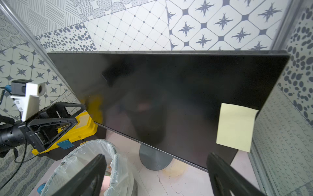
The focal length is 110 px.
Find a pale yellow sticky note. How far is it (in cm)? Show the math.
Position in the image: (235, 126)
Edges: (231, 147), (240, 106)
Size in the image = √((240 - 231)² + (147 - 106)²) = 42 px
Physical size ≈ 7.4 cm
Depth = focal length · physical size / size in the image = 110 · 7.4 / 42 = 19.4 cm
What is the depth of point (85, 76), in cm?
36.3
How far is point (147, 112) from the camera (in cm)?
32.0
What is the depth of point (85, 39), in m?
0.595
